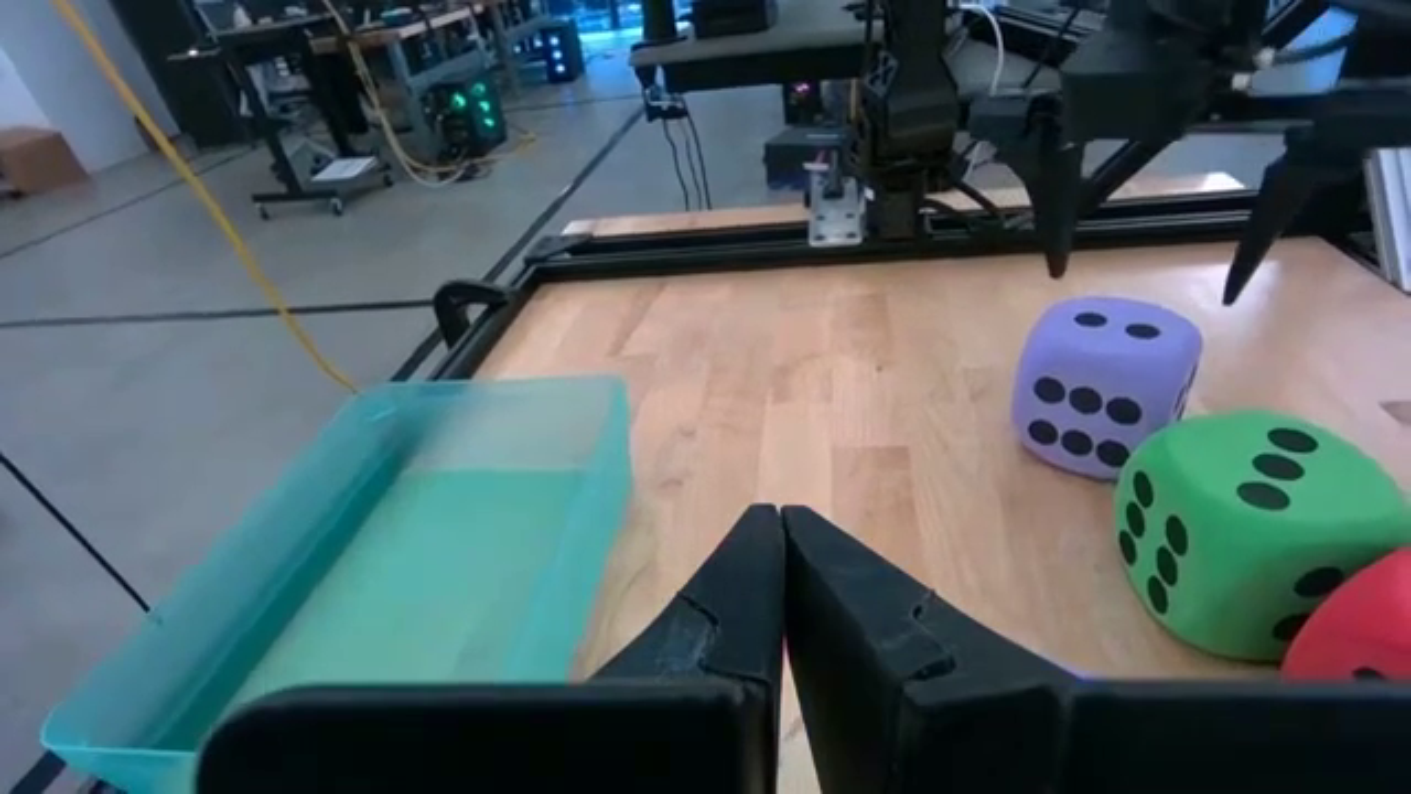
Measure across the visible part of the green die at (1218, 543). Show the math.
Real span: about 10.4 cm
Edge pixels: (1147, 608), (1337, 437)
Span in pixels = sqrt((1337 - 1147)^2 + (608 - 437)^2) = 256 px
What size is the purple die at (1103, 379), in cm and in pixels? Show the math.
Real span: about 9.6 cm
Edge pixels: (1078, 470), (1126, 300)
Span in pixels = sqrt((1126 - 1078)^2 + (470 - 300)^2) = 177 px
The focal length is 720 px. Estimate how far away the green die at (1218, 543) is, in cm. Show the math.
Distance from the camera = focal length * real span / span in pixels = 720 * 10.4 / 256 = 29.2 cm
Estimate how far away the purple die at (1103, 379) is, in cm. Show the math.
Distance from the camera = focal length * real span / span in pixels = 720 * 9.6 / 177 = 39.1 cm
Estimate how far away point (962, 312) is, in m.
0.578
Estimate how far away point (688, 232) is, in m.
0.752
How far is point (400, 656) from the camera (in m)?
0.362
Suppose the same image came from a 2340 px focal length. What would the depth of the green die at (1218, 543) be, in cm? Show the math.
Distance from the camera = focal length * real span / span in pixels = 2340 * 10.4 / 256 = 95.1 cm
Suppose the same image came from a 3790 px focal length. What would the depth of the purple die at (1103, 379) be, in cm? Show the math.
Distance from the camera = focal length * real span / span in pixels = 3790 * 9.6 / 177 = 205.6 cm
